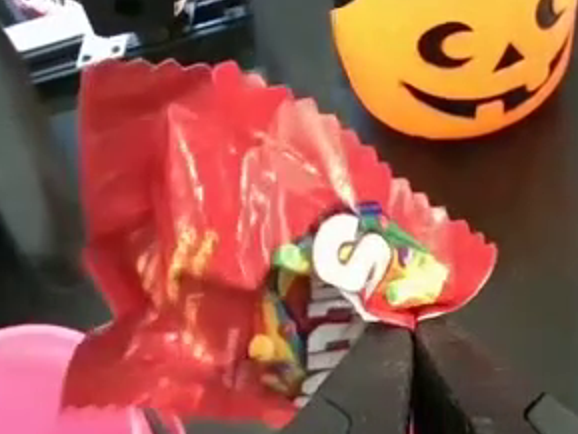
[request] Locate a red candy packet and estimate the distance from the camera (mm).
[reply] 247,265, 107 mm
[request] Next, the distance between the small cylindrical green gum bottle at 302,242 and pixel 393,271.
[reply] This photo doesn't show any small cylindrical green gum bottle.
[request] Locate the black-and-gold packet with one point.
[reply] This image doesn't seem to have a black-and-gold packet in it.
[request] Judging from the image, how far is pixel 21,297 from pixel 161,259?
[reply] Approximately 391 mm.
